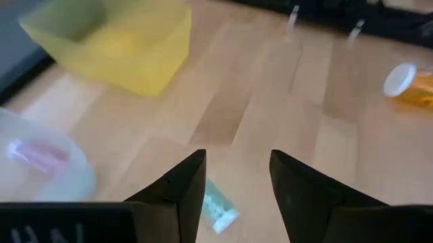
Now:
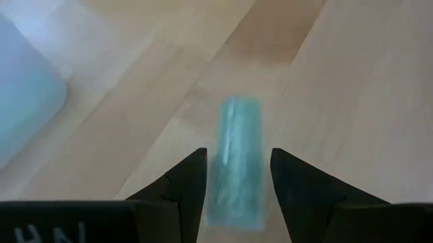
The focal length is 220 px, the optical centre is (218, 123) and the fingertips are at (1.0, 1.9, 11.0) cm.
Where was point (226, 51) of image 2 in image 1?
[195, 138]
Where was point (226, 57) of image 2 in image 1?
[196, 141]
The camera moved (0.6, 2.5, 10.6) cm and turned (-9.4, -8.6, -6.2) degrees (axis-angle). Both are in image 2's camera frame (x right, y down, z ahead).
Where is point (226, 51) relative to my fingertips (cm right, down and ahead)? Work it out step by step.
In image 1: (195, 138)
Lens distortion: small
With the camera's turn undone = (195, 138) rotated by (9.4, 8.6, 6.2) degrees = (229, 101)
Shift in y = 101 - 51 = 50 px
Pixels from centre = 101 - 123 = -22 px
Depth = (focal length * move down - pixels from centre * move ahead) / shift = (220 * 2.5 - (-22) * 10.6) / 50 = (550 - (-233.2)) / 50 = 783.2 / 50 = 15.7 cm
Right of the camera = (x - centre x) * depth / focal length = (226 - 218) * 15.7 / 220 = 0.6 cm
Down from the camera = (y - centre y) * depth / focal length = (51 - 123) * 15.7 / 220 = -5.1 cm
From the fingertips = (right, down, depth) - fingertips = (0.6, -5.1, 15.7) - (1.0, 1.9, 11.0) = (-0.4, -7.0, 4.7) cm
Between the fingers? no
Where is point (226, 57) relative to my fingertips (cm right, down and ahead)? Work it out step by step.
In image 1: (196, 141)
Lens distortion: small
With the camera's turn undone = (196, 141) rotated by (9.4, 8.6, 6.2) degrees = (229, 104)
Shift in y = 104 - 57 = 47 px
Pixels from centre = 104 - 123 = -19 px
Depth = (focal length * move down - pixels from centre * move ahead) / shift = (220 * 2.5 - (-19) * 10.6) / 47 = (550 - (-201.4)) / 47 = 751.4 / 47 = 16.0 cm
Right of the camera = (x - centre x) * depth / focal length = (226 - 218) * 16.0 / 220 = 0.6 cm
Down from the camera = (y - centre y) * depth / focal length = (57 - 123) * 16.0 / 220 = -4.8 cm
From the fingertips = (right, down, depth) - fingertips = (0.6, -4.8, 16.0) - (1.0, 1.9, 11.0) = (-0.4, -6.7, 5.0) cm
Between the fingers? no
